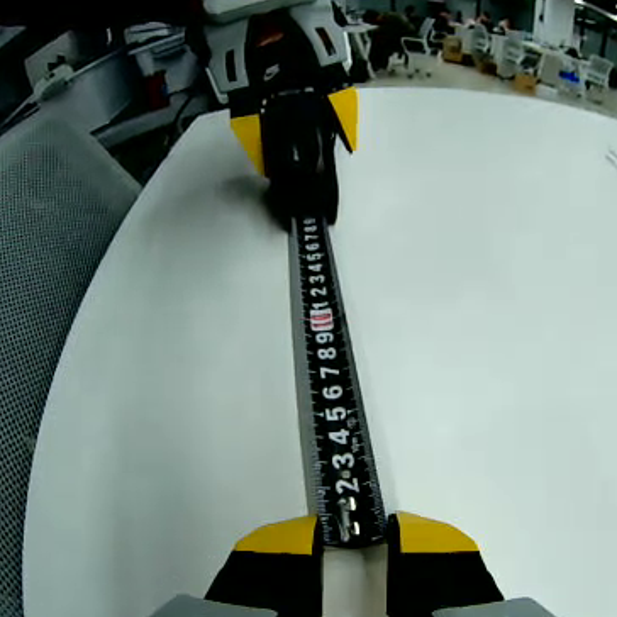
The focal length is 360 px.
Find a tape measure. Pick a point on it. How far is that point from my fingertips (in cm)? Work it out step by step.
Where the fingertips would meet: pixel (366, 503), depth ≈ 12.5 cm
Tape measure: pixel (350, 509), depth ≈ 11.7 cm
Ahead = object depth - fingertip depth = 11.7 - 12.5 = -0.8 cm
Right of the fingertips ≈ -0.6 cm
Down from the fingertips ≈ -0.2 cm
Straight-line distance = √(ahead² + right² + down²) = √((-0.8)² + (-0.6)² + (-0.2)²) = 1.0 cm
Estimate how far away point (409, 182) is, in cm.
25.5
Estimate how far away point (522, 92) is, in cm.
268.4
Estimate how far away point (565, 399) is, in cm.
14.6
